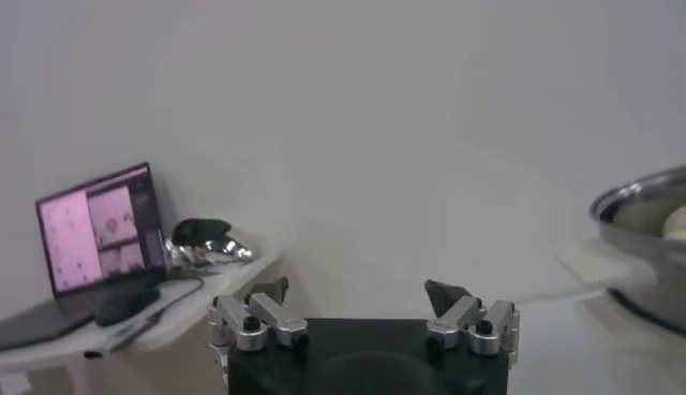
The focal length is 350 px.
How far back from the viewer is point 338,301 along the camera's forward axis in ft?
2.364

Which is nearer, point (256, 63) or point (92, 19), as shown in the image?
point (256, 63)

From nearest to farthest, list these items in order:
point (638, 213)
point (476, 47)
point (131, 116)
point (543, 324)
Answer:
point (638, 213) < point (543, 324) < point (476, 47) < point (131, 116)

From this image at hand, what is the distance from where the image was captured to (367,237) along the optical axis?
27.17 inches

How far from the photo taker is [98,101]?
853mm

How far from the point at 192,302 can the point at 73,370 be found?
0.699 meters

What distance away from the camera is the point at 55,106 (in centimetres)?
89.3

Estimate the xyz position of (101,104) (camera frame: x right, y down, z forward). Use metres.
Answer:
(-0.587, -0.239, 0.851)

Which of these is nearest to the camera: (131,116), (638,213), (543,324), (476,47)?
(638,213)

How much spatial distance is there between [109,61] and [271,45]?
0.426m

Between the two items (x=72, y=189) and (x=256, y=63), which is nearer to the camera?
(x=256, y=63)

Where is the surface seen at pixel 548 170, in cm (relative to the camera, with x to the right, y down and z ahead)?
(34.6, -5.6, 59.3)

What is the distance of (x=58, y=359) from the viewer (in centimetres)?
46.9

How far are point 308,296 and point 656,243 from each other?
0.597m

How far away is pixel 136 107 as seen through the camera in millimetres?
822

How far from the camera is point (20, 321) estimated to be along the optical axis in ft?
2.313

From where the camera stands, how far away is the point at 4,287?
99.4cm

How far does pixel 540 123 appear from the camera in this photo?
1.938 feet

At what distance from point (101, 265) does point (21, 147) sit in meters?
0.415

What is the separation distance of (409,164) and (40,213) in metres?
0.959

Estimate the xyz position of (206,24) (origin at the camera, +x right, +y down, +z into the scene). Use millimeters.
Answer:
(-291, -380, 747)

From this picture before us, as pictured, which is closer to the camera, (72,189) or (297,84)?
(297,84)

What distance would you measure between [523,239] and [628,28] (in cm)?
36.8
